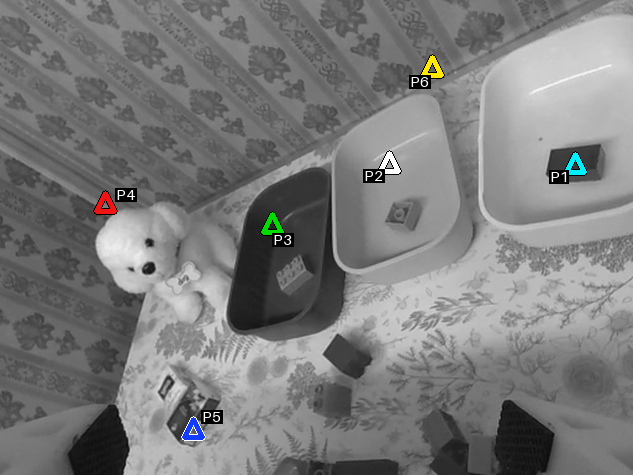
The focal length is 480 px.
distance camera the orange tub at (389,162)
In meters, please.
0.693 m
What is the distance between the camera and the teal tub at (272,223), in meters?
0.768 m
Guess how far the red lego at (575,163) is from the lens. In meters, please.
0.485 m
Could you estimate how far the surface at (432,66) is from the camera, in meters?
0.732 m
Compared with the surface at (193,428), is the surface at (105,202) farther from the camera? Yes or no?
Yes
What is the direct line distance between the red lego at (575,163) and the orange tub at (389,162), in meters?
0.262 m
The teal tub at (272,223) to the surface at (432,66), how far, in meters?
0.344 m
